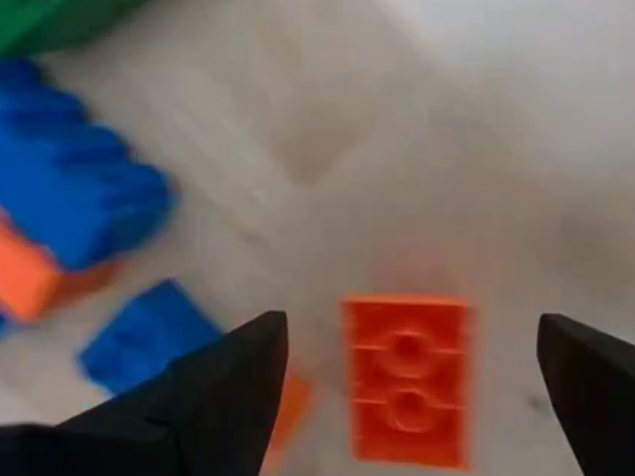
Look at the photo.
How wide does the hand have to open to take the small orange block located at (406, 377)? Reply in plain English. 3.0 centimetres
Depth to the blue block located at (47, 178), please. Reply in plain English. The camera is 11.6 centimetres from the blue block located at (47, 178).
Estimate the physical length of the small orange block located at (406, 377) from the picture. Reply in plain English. Around 4.5 centimetres long.
